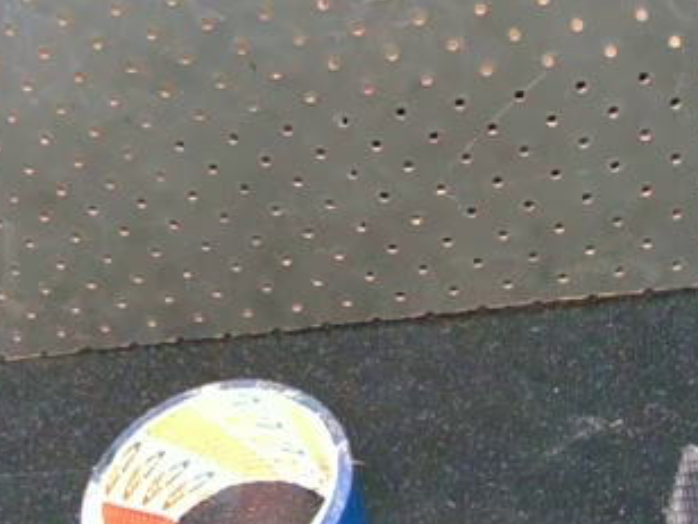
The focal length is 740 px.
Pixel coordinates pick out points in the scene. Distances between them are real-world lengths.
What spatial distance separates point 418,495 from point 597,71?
0.607 ft

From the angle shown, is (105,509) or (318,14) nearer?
(105,509)

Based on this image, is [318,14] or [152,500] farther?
[318,14]

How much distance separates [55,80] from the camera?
33.0 centimetres

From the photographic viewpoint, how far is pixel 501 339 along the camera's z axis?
0.343m

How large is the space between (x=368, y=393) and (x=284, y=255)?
0.078 m

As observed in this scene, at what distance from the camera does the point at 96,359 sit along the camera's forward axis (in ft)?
1.271

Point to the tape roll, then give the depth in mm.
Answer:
[220,502], 294 mm

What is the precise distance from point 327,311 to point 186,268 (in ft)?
0.239

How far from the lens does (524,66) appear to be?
1.016 feet

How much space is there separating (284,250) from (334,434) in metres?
0.132

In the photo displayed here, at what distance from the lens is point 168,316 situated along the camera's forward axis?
38.0cm

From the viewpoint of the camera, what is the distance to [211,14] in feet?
1.023

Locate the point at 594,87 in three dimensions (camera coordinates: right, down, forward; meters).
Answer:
(0.103, -0.073, 0.311)

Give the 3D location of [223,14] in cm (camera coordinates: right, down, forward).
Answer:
(-5.4, -10.6, 31.1)

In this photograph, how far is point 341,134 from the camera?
33.0 centimetres

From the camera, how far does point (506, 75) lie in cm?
31.2
